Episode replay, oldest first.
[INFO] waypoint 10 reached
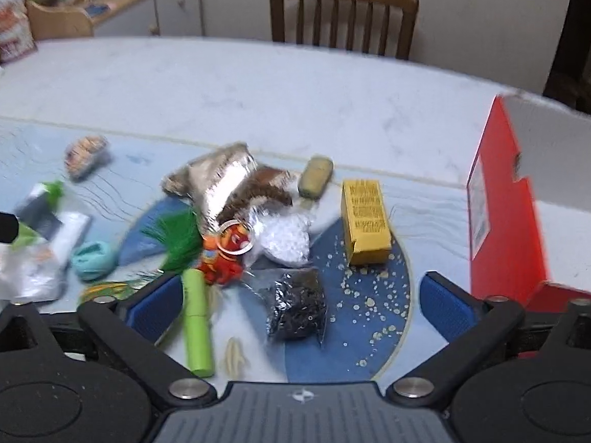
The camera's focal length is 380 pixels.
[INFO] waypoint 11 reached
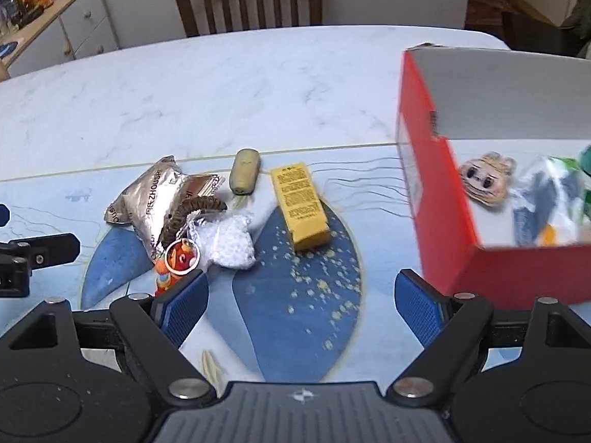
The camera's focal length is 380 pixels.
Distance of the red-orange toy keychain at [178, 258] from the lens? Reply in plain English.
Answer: Seen from the camera, the red-orange toy keychain at [178, 258] lies at a depth of 280 mm.
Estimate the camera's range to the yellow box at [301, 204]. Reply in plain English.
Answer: The distance from the camera to the yellow box at [301, 204] is 305 mm.
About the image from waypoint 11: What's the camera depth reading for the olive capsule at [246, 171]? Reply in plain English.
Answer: The scene depth at the olive capsule at [246, 171] is 356 mm.
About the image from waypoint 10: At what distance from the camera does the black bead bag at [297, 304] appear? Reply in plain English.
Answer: The depth of the black bead bag at [297, 304] is 237 mm.
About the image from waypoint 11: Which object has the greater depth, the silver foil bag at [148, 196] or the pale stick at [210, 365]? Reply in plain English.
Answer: When the silver foil bag at [148, 196] and the pale stick at [210, 365] are compared by camera distance, the farther is the silver foil bag.
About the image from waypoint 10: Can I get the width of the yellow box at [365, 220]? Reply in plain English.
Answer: Edge to edge, the yellow box at [365, 220] spans 35 mm.
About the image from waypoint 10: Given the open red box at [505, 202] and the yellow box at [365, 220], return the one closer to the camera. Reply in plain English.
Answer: Of the two, the open red box at [505, 202] and the yellow box at [365, 220], the one nearest the camera is the open red box.
